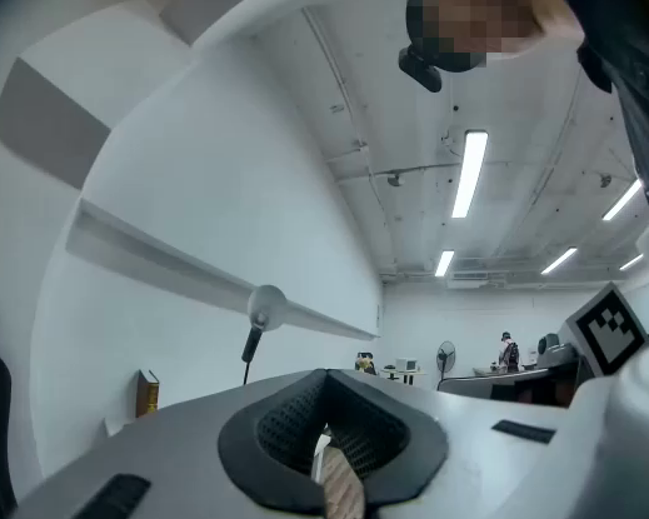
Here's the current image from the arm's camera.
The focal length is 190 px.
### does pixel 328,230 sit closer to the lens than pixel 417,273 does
yes

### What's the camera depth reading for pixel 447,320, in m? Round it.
about 4.5 m

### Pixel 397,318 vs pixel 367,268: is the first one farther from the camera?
yes

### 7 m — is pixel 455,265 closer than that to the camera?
yes

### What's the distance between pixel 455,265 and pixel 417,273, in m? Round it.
about 1.0 m

